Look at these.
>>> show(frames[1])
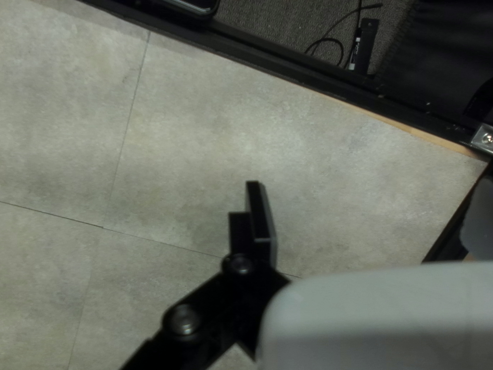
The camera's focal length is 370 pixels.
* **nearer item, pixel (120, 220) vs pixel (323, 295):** Pixel (323, 295)
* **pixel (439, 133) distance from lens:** 31.1 centimeters
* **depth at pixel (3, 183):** 29.1 centimeters
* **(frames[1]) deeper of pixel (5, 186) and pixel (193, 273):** Pixel (193, 273)
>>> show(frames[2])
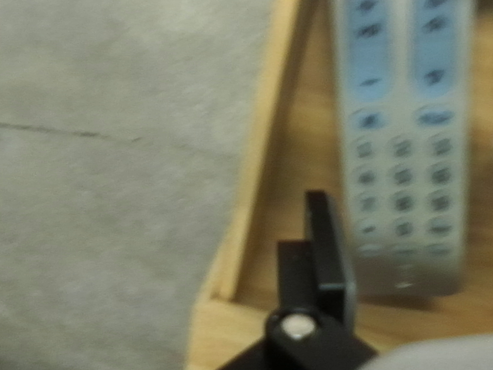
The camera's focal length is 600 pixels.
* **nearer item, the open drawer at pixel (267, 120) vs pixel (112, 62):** The open drawer at pixel (267, 120)
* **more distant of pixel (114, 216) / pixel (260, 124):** Pixel (114, 216)
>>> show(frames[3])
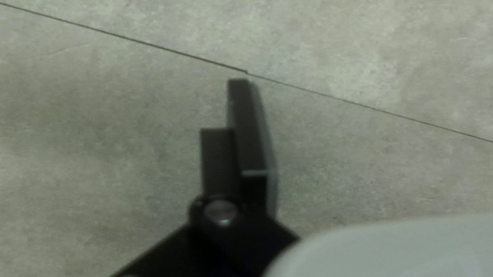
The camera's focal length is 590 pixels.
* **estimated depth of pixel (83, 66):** 26.7 centimeters
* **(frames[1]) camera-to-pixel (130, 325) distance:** 36.7 centimeters
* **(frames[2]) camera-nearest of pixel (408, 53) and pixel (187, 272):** Pixel (408, 53)
